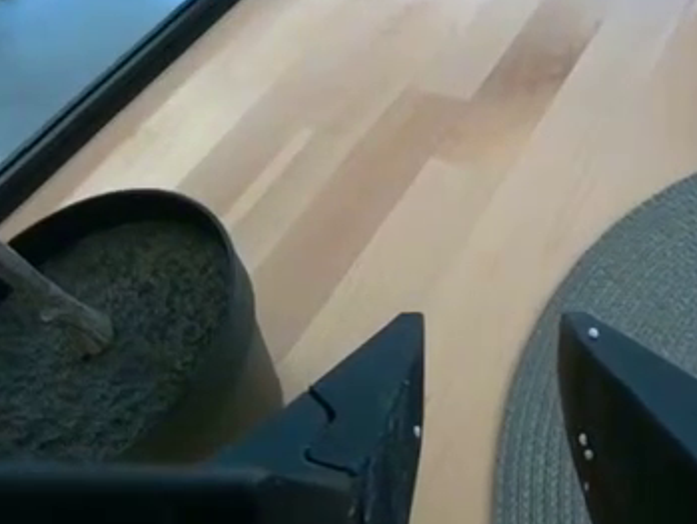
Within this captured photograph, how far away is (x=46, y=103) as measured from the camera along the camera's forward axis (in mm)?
2218

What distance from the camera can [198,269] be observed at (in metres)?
0.26

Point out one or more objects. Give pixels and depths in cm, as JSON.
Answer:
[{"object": "plant pot", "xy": [90, 327], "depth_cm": 24.1}]

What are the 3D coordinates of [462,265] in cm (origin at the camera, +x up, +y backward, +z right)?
(-0.1, -32.4, 5.8)

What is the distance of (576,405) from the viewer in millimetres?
92

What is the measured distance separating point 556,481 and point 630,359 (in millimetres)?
189

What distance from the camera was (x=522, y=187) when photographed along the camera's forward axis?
0.34 metres

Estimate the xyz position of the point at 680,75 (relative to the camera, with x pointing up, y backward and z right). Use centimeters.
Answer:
(11.1, -36.2, 19.8)

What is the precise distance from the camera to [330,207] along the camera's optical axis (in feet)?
1.22

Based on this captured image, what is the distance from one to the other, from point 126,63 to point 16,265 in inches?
12.57

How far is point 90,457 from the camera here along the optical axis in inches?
8.86

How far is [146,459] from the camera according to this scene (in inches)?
8.26

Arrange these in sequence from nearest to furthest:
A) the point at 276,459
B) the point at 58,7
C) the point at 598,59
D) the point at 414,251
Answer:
the point at 276,459
the point at 414,251
the point at 598,59
the point at 58,7

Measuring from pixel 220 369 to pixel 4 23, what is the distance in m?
2.92

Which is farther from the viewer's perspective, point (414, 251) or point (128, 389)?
point (414, 251)

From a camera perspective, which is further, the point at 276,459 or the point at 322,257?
the point at 322,257

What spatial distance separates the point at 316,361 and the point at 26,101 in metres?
2.29

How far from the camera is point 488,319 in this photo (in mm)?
303
